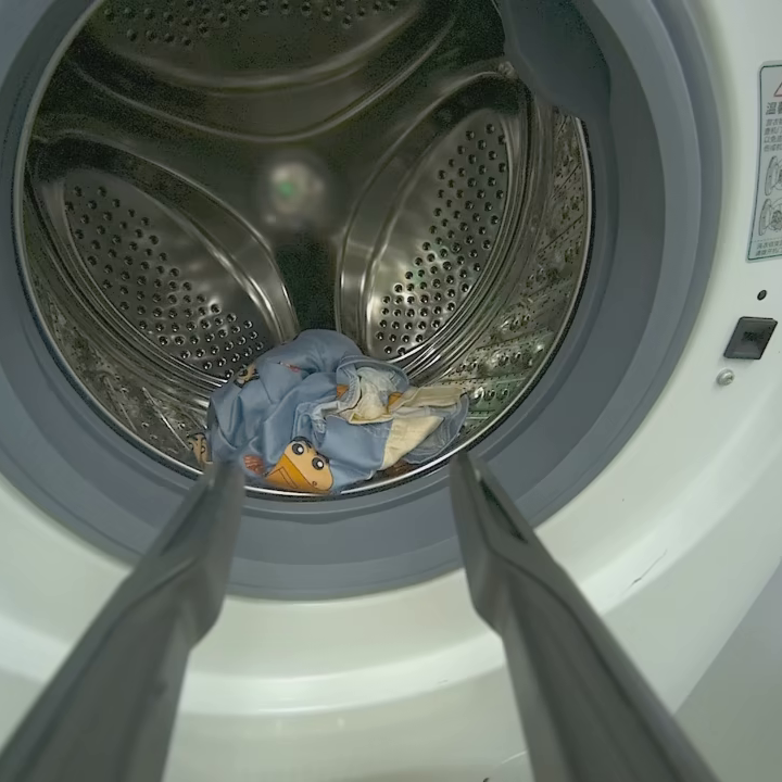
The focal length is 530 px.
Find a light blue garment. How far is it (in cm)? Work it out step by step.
Position in the image: (282, 408)
Endpoints: (297, 490), (364, 356)
Size in the image = √((364 − 297)² + (490 − 356)²) = 150 px
Physical size ≈ 10.5 cm
Depth = focal length × physical size ÷ size in the image = 530 × 10.5 ÷ 150 = 37.1 cm
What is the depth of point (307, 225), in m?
0.501
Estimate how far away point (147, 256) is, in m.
0.469
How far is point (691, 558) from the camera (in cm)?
29.8
